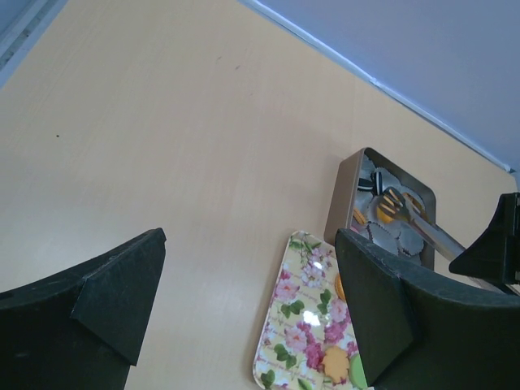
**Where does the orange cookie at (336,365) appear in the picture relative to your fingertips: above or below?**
Below.

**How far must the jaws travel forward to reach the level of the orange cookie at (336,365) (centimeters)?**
0.9

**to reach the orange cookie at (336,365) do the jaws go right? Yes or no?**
Yes.

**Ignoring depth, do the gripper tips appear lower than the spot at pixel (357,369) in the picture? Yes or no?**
No.

